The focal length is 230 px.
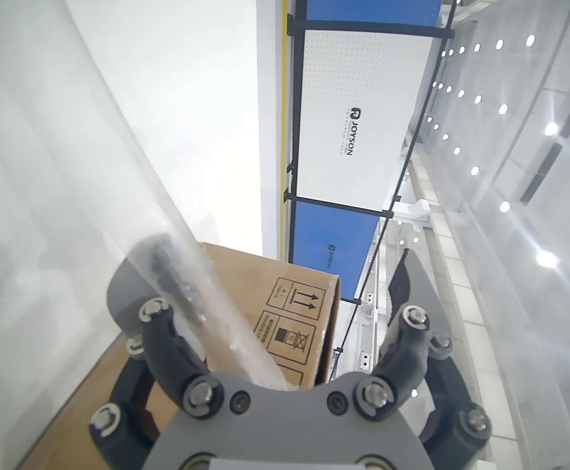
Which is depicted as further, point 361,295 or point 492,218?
point 492,218

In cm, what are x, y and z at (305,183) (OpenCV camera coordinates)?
(21.7, -54.2, 247.4)

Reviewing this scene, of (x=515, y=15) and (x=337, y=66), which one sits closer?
(x=337, y=66)

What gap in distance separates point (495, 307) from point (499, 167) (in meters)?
3.130

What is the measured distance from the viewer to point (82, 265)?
0.150 meters

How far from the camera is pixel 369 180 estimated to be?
2235 millimetres

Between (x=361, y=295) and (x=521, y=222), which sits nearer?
(x=361, y=295)

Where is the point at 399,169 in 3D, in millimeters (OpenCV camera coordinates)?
(1050, -602, 2101)

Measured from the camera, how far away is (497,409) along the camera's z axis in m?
3.624

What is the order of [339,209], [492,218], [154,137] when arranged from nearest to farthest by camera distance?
[154,137] < [339,209] < [492,218]

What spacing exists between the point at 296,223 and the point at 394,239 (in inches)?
203.34

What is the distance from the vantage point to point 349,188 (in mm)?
2341

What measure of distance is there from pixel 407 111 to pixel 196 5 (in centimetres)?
211.1

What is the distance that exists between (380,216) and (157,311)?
2554 mm

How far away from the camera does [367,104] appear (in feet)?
6.194

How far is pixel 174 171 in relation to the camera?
0.210 metres

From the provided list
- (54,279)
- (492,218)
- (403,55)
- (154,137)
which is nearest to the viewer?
(54,279)

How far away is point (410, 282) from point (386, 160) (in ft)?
7.462

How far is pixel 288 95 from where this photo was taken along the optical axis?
2.017 meters

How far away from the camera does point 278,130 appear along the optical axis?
6.617 feet

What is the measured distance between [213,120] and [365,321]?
21.558 ft

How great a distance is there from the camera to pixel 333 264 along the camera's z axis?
2.970 metres

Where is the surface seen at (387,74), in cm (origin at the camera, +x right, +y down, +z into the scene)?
(78.5, -123.6, 173.0)
